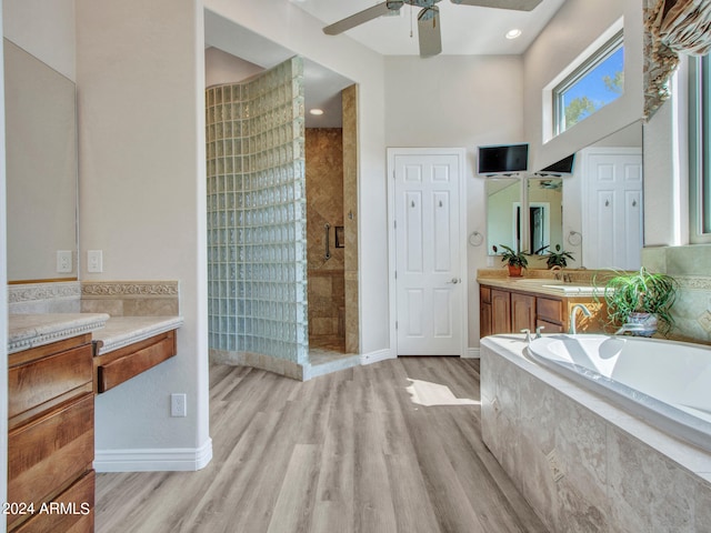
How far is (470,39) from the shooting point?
3807 millimetres

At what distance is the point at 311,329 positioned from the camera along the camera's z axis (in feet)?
16.6

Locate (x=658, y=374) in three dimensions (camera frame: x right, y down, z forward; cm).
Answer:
(150, 54, 183)

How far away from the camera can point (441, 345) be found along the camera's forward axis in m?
4.12

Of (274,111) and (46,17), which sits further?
(274,111)

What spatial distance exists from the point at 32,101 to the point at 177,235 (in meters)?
0.84

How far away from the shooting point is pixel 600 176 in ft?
9.45

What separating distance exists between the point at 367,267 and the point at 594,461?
9.43 ft

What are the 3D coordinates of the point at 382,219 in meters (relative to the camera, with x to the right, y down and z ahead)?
(0.30, -0.52, 4.05)

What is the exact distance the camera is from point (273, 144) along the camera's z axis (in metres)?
3.41

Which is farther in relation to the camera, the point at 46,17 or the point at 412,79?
the point at 412,79

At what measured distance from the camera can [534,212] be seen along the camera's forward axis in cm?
388

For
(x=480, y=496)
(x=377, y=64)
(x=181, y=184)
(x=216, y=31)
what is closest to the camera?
(x=480, y=496)

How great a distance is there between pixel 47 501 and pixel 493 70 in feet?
15.9

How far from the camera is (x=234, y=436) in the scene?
226cm

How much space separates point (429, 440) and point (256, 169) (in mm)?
2766

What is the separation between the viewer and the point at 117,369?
5.05 ft

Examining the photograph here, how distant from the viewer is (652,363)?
1.86m

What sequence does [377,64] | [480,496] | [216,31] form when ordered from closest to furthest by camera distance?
[480,496], [216,31], [377,64]

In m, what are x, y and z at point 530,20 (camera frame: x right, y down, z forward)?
(1.68, -2.36, 3.53)

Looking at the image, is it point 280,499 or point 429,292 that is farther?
point 429,292

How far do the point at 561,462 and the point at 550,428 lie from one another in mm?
116

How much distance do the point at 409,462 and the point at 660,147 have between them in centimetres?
239
